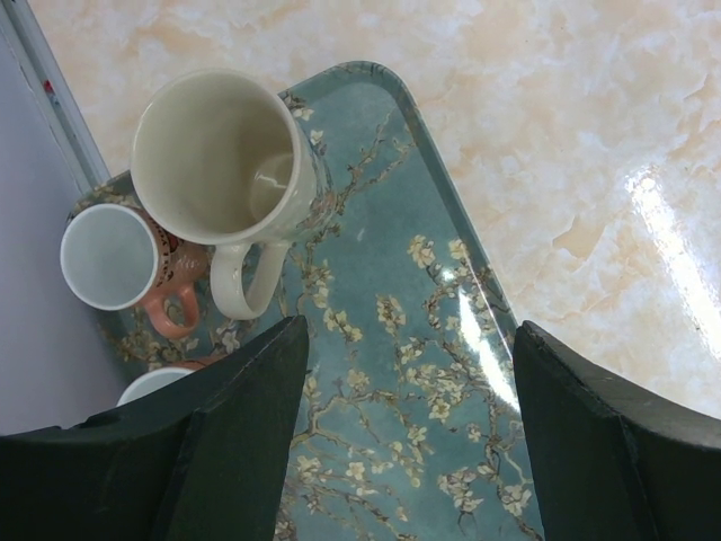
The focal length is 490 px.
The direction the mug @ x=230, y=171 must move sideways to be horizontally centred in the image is right.
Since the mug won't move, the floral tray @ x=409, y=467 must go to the left in the image to meet it.
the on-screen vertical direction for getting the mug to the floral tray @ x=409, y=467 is down
